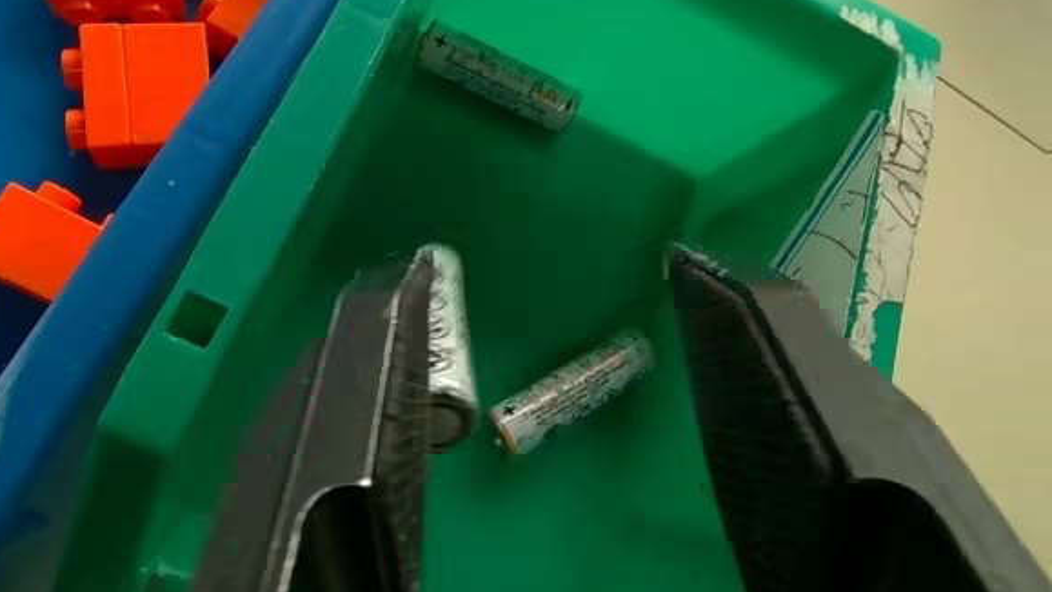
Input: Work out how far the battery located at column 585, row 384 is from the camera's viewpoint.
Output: 183 mm.
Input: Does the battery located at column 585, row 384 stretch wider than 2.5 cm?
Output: no
